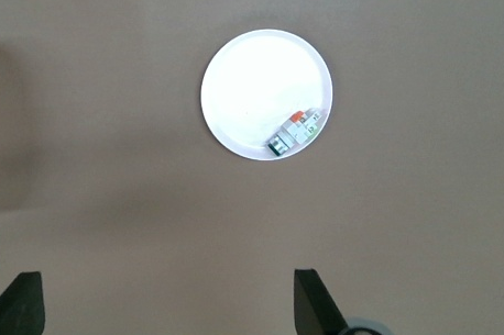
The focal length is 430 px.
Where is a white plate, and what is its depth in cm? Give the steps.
Location: (266, 77)
Endpoints: (201, 95), (331, 95)
Apparent size = 331 − 201 = 130 px
Real size ≈ 18.4 cm
Distance = focal length × real size ÷ apparent size = 430 × 18.4 ÷ 130 = 60.9 cm
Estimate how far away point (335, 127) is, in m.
0.619
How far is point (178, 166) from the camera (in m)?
0.633
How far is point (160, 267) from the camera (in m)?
0.657
